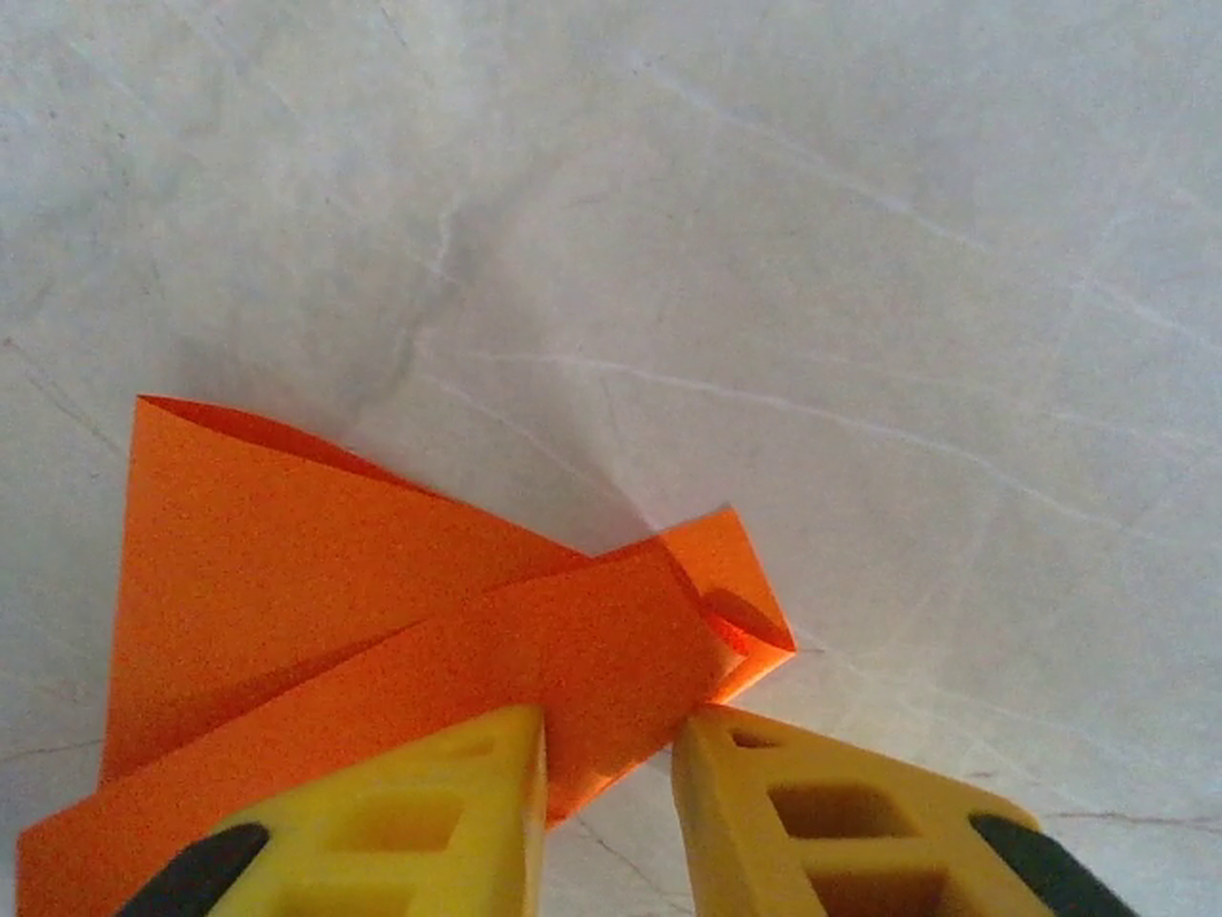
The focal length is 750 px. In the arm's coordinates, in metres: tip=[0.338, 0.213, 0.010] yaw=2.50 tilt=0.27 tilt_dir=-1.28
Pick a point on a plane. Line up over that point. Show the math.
Plane: at (382, 631)
Where the gripper would land: (614, 744)
Offset right in the picture ≈ -0.030 m
Offset up in the picture ≈ 0.013 m
Picture right, in the arm's axes = (cos(yaw), sin(yaw)) = (cos(2.50), sin(2.50)) = (-0.801, 0.598)
Picture up, in the arm's axes = (-sin(yaw), cos(yaw)) = (-0.598, -0.801)
Move = offset right · picture right + offset up · picture up = -0.030 · (-0.801, 0.598) + 0.013 · (-0.598, -0.801) = (0.016, -0.028) m
Target = tip + move = (0.338, 0.213) + (0.016, -0.028) = (0.354, 0.185) m
Distance to move = √(0.016² + (-0.028)²) = 0.032 m
Lined up before the move (within 0.02 m)? 0.032 ≥ 0.02, so no
